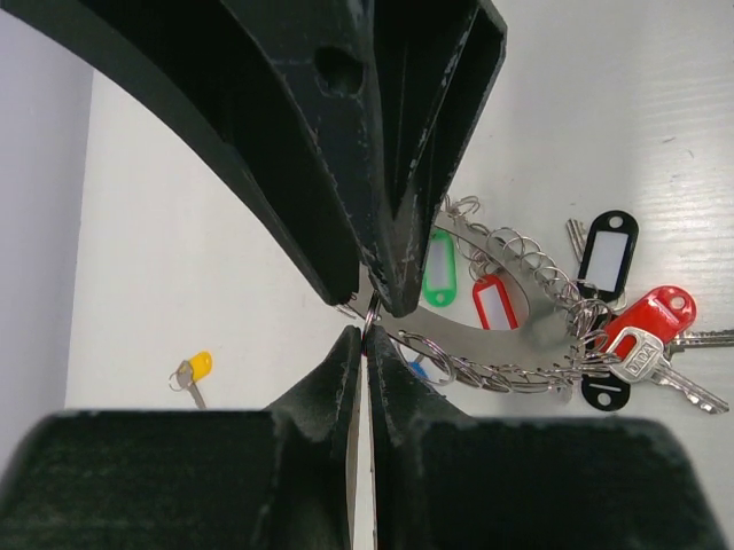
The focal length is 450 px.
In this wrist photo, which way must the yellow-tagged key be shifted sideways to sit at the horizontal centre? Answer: right
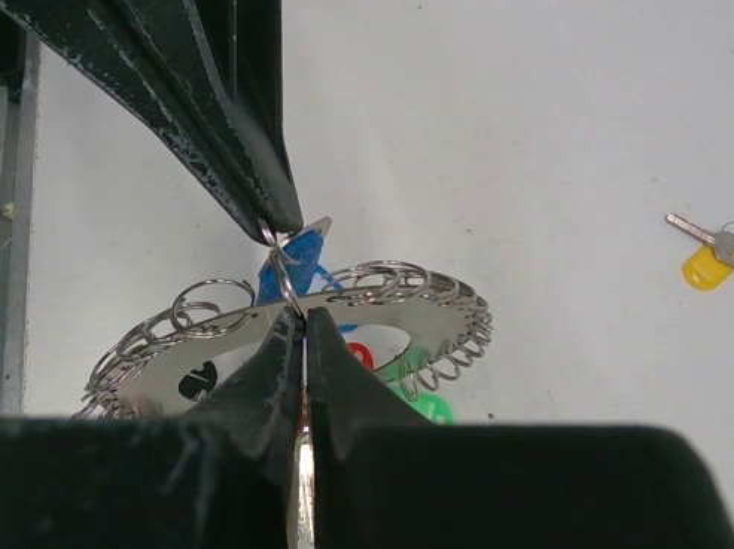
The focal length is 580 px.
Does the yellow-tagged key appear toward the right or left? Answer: right
